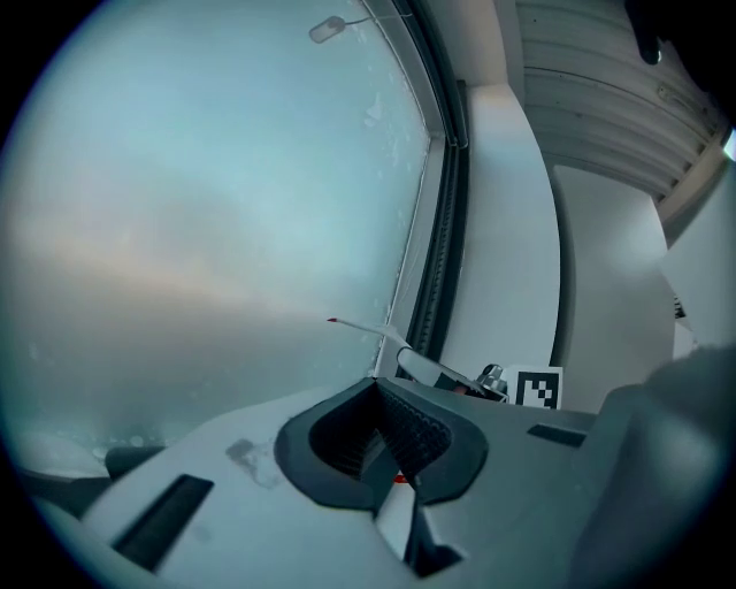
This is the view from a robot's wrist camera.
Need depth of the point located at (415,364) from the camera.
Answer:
19.0 cm
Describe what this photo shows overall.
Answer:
A round fisheye view looks past a pale gripper with dark padding towards a large, hazy window or glass panel. A thin, light-coloured arm with a red tip reaches across in front of the glass. To the right are pale wall panels and a ribbed surface above them.
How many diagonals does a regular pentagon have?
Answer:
A regular pentagon has five diagonals.
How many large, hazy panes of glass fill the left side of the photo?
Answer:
One
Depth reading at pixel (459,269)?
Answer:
38.9 cm
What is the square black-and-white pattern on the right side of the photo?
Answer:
A printed fiducial marker
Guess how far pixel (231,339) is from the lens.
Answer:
11.7 cm
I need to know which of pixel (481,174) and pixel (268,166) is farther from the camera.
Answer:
pixel (481,174)
